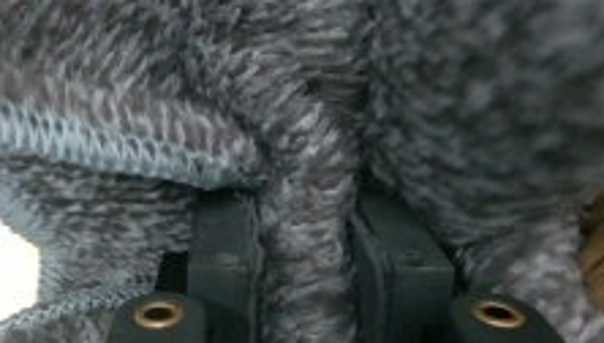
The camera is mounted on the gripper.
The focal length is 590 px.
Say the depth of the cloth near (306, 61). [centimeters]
It's roughly 9.0 centimeters from the lens.
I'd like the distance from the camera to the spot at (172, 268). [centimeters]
About 8.6 centimeters from the camera.
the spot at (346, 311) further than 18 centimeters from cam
No.
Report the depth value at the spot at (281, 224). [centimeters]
Estimated at 9.0 centimeters.
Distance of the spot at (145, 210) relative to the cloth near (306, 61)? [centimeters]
3.5 centimeters
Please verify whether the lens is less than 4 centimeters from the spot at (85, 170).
No.
